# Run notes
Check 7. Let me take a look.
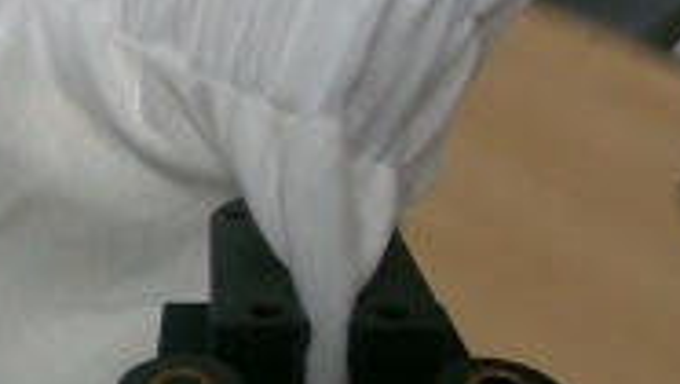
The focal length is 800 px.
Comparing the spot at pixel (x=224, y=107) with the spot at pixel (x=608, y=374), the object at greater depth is the spot at pixel (x=608, y=374).
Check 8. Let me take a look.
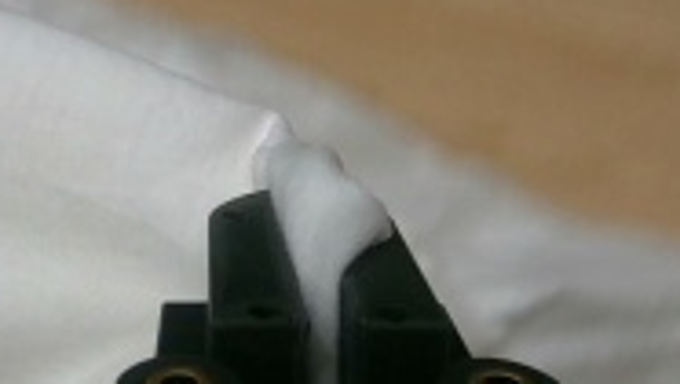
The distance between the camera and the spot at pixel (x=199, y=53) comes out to thirty-four centimetres.
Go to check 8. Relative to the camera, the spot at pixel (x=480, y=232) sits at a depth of twenty-six centimetres.
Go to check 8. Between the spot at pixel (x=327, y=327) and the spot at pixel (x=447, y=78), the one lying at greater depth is the spot at pixel (x=447, y=78).
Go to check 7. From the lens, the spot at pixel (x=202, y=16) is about eleven centimetres away.
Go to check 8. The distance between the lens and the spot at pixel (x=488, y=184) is twenty-eight centimetres.
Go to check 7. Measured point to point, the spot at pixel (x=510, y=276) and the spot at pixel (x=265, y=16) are twenty-seven centimetres apart.
